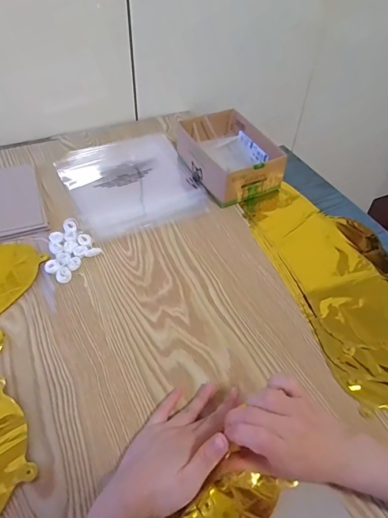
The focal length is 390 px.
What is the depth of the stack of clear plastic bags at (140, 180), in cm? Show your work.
Edge pixels: (54, 164), (208, 205)
Real size ≈ 28.1 cm
Size in the image = √((208 - 54)² + (205 - 164)²) = 159 px
Distance = focal length × real size / size in the image = 390 × 28.1 / 159 = 68.9 cm
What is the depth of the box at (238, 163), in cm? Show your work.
Edge pixels: (193, 117), (266, 193)
Real size ≈ 19.0 cm
Size in the image = √((266 - 193)² + (193 - 117)²) = 105 px
Distance = focal length × real size / size in the image = 390 × 19.0 / 105 = 70.6 cm
